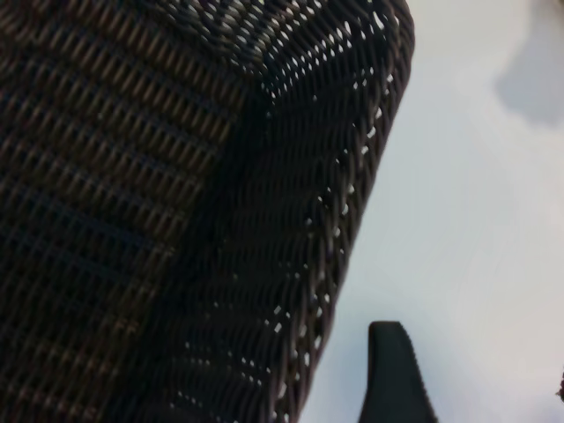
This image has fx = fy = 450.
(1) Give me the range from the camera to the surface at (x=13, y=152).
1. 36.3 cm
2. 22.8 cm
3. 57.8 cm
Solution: 2
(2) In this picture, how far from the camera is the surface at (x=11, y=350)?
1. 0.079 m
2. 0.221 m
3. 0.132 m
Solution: 2
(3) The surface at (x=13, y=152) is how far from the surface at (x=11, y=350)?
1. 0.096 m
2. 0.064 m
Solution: 1
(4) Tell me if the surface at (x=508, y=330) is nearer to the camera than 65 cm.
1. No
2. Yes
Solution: 2
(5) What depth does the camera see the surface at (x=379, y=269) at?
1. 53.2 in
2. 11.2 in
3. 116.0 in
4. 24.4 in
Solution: 2
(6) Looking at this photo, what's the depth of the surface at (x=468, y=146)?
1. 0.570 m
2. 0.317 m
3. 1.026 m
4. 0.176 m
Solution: 2
